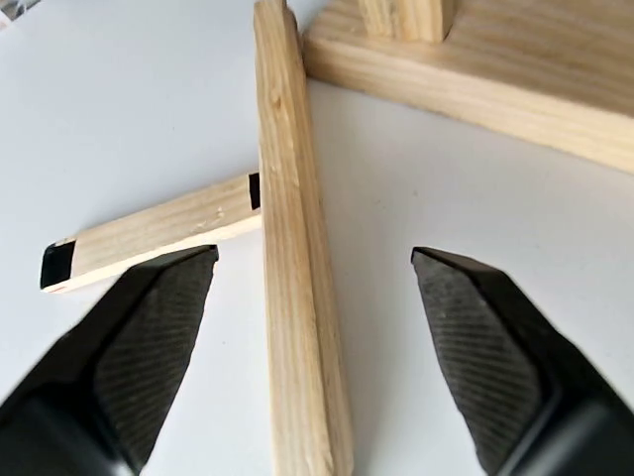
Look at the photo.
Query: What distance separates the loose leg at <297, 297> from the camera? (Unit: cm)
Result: 11.2 cm
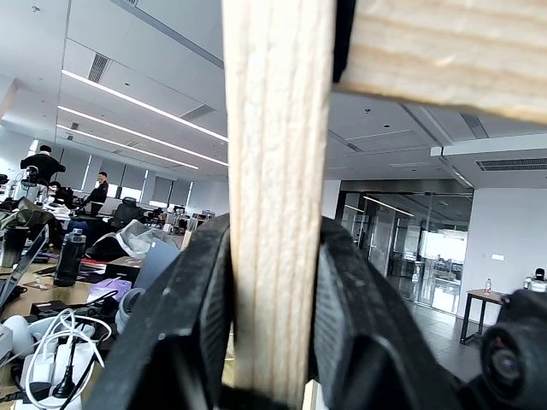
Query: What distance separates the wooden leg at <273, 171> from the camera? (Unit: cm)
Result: 6.3 cm
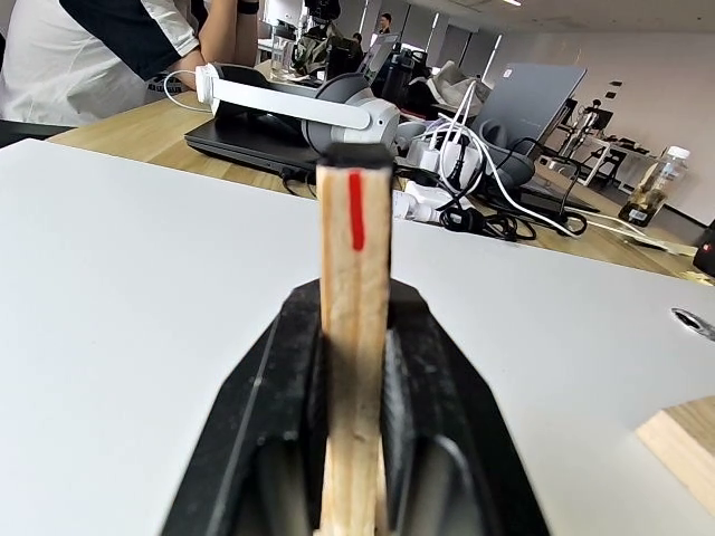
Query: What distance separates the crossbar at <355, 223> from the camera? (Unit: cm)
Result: 6.0 cm
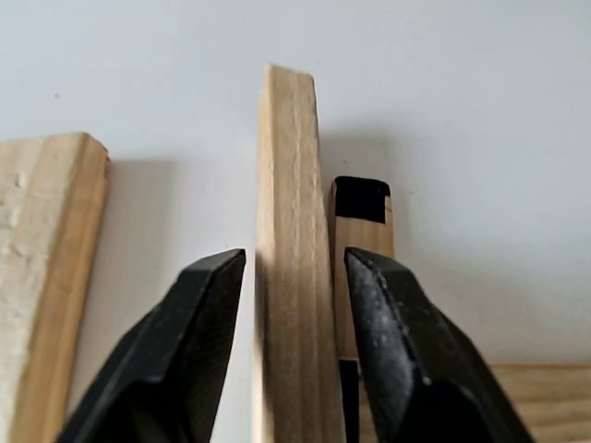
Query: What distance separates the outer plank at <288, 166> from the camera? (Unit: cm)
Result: 10.2 cm
